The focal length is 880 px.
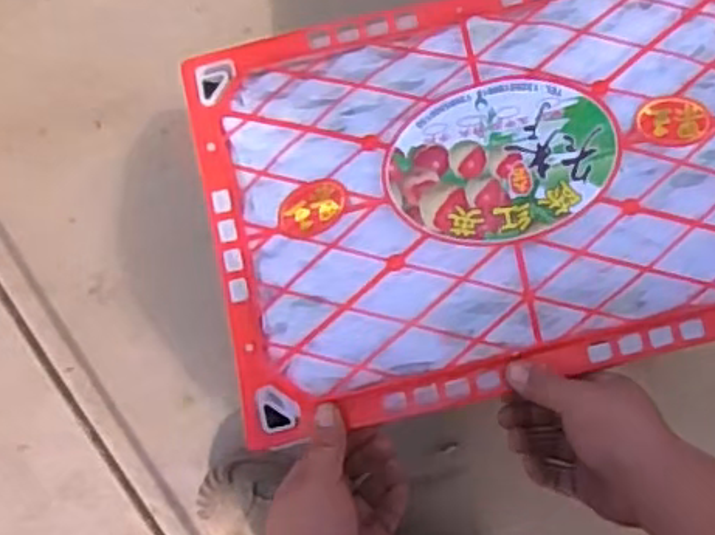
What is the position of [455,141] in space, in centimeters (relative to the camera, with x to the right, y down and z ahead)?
(6.8, -8.7, 59.9)

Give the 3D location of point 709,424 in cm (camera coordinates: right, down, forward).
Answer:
(32.3, 14.5, 77.9)

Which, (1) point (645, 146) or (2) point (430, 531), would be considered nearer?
(1) point (645, 146)

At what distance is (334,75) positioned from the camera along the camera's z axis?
0.629 m

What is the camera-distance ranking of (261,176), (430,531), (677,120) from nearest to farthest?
(677,120), (261,176), (430,531)

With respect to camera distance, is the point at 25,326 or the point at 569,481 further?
the point at 25,326

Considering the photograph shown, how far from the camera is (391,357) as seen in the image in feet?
1.979

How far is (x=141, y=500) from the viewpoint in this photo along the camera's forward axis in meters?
0.855

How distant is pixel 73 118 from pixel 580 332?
57.9cm

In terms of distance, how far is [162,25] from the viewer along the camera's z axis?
92.7cm

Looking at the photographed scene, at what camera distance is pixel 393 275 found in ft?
1.967

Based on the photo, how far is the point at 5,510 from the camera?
898 mm

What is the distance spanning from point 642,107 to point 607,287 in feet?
0.413

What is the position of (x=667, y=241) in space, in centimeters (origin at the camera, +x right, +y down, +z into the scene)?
(20.8, -1.7, 56.8)

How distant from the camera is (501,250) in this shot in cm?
58.7

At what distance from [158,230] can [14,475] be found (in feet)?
0.855

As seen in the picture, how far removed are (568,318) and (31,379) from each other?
53.3 centimetres

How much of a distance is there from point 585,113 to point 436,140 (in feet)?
0.342

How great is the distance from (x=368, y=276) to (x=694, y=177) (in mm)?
233

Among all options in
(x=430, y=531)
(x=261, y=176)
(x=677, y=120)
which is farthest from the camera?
(x=430, y=531)

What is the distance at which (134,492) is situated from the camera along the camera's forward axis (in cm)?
85.6

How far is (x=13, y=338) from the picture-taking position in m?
0.884

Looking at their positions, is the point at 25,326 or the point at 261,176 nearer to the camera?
the point at 261,176
